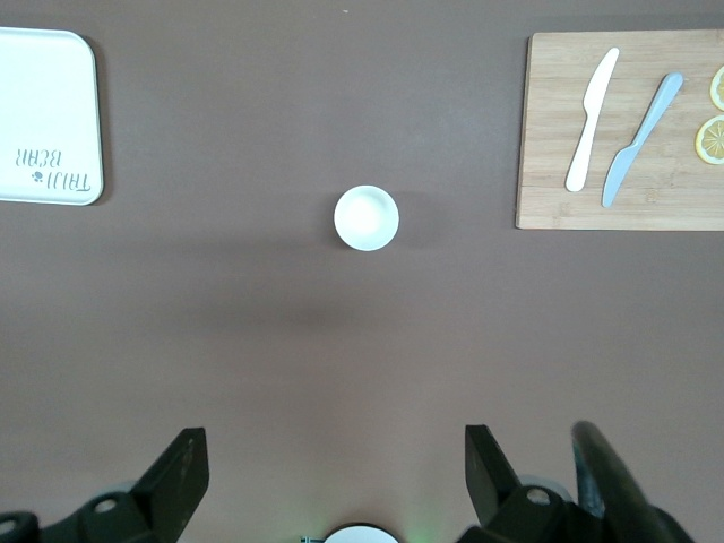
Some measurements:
> Say the depth of the cream bear tray at (46, 112). (in mm) No need to be exact.
Around 582 millimetres.
> How far is the spot at pixel (433, 496) from where the picture was taken? (in mm) No need to be exact.
Around 683 millimetres.
> Work out how far the spot at pixel (190, 122) is from the camera's viewpoint. (in mm) No need to be exact.
Around 579 millimetres.
> Is the spot at pixel (386, 339) less than 1000 millimetres out from the lens?
Yes.
> Please report the distance between the lens and the spot at pixel (60, 59). (in mm) No need to be exact.
Around 565 millimetres.
> In this picture, how far from the camera is the spot at pixel (368, 151)? (in mm) No need to be exact.
Around 578 millimetres.
> How far apart are the cream bear tray at (46, 112) and the spot at pixel (283, 66) in real space, point to point? (in mm) No need to be exact.
Around 327 millimetres.
